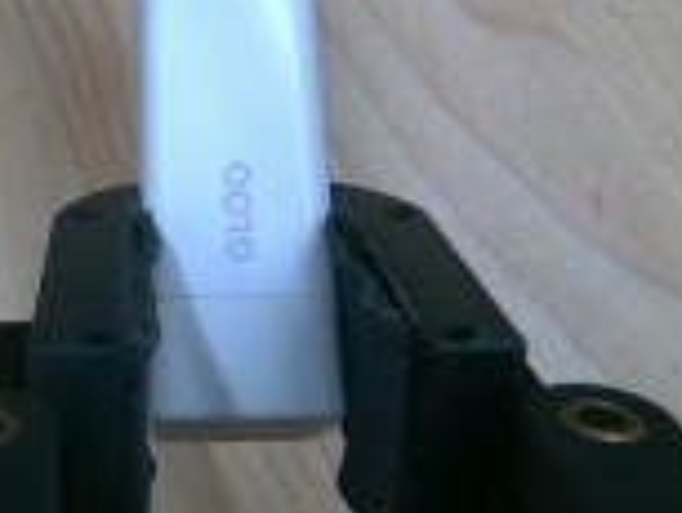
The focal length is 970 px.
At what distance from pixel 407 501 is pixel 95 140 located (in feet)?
0.30

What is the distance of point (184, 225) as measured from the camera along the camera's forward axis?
0.09 m

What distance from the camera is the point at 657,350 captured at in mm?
154

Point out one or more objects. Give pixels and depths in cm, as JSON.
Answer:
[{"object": "glue stick", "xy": [225, 15], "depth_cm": 9.9}]

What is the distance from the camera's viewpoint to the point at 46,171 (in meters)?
0.15

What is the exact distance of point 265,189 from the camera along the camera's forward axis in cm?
9.6

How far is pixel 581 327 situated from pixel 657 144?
3.5cm

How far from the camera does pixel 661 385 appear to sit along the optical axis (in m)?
0.15

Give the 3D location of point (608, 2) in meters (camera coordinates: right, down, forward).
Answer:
(0.045, -0.044, 0.175)

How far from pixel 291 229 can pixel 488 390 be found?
2.7 cm

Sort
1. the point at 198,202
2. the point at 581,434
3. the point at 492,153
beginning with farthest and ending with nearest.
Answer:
the point at 492,153, the point at 198,202, the point at 581,434

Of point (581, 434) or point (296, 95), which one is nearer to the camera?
point (581, 434)

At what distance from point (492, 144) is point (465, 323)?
8.7 centimetres

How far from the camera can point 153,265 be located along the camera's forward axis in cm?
9.2

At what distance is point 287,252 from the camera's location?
0.311ft

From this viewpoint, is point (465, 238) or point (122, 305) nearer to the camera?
point (122, 305)

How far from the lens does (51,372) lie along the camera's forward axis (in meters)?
0.07

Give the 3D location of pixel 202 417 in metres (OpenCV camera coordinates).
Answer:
(-0.013, 0.015, 0.090)
